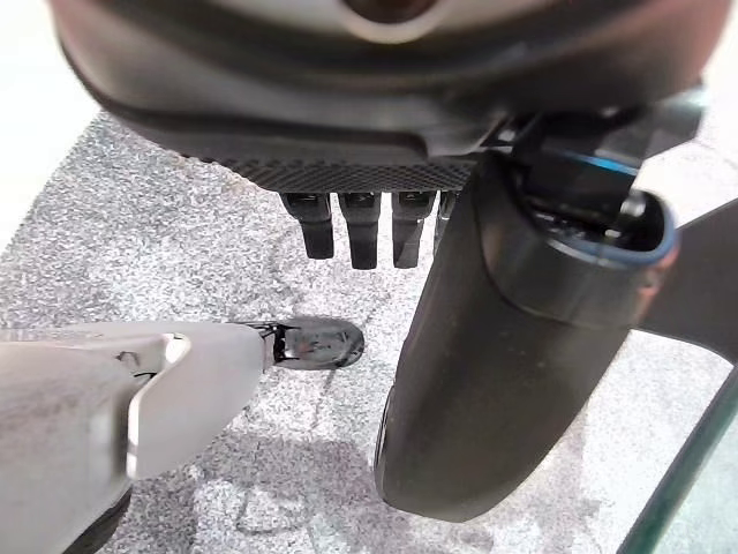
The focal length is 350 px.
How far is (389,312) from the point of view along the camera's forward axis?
1.675ft

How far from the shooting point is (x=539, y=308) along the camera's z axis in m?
0.051

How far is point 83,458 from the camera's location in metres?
0.124

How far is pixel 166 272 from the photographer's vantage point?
0.458 m

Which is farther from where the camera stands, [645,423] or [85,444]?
[645,423]

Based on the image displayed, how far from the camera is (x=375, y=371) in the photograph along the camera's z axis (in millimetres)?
495

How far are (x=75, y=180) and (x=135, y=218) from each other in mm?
90

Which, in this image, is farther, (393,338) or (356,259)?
(393,338)

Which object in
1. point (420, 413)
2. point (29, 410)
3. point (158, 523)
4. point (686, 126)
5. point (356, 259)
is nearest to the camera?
point (686, 126)

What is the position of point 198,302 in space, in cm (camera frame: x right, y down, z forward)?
(-24.6, 1.4, 46.1)

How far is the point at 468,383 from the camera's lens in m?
0.062

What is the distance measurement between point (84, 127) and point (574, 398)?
0.642 m

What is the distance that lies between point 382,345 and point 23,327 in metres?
0.445

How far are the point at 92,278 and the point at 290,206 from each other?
45.2 cm

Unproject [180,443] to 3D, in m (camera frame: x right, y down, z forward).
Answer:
(-0.104, 0.077, 0.178)

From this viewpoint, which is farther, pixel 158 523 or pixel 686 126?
pixel 158 523

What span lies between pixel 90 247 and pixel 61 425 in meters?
0.437

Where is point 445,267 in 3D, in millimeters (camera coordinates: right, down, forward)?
(11, -4, 62)

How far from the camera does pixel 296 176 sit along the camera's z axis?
0.093 m

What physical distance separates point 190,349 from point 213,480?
342 millimetres

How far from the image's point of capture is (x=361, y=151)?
0.063 m

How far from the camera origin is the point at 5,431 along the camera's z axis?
0.322 ft

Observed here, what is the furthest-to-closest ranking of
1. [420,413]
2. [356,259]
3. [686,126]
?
[356,259], [420,413], [686,126]
